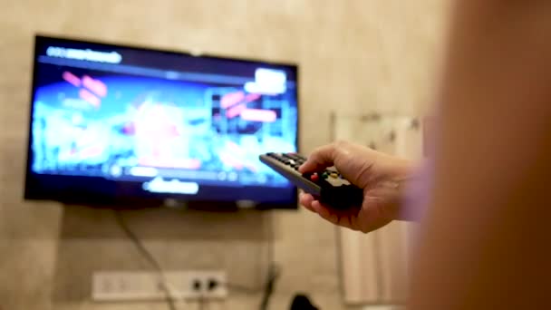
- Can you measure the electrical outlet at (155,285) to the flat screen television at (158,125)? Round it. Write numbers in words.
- Forty-two centimetres
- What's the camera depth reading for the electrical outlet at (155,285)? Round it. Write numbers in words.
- Two hundred thirty centimetres
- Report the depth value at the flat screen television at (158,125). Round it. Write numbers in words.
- Two hundred twenty-nine centimetres
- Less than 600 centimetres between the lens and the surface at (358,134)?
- Yes
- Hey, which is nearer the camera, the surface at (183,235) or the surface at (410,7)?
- The surface at (183,235)
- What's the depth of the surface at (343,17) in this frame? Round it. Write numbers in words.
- Two hundred sixty-six centimetres
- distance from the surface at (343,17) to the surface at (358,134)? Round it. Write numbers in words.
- Thirty-seven centimetres
